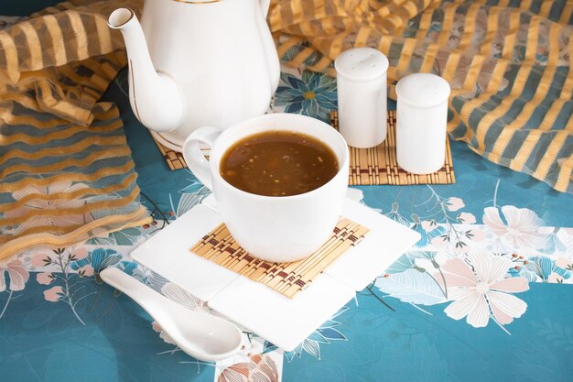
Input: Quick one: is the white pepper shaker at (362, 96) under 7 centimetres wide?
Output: Yes.
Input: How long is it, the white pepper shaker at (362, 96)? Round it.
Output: Around 8 centimetres.
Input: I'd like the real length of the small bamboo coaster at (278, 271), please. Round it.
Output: Around 13 centimetres.
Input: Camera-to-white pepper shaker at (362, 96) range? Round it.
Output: Around 105 centimetres.
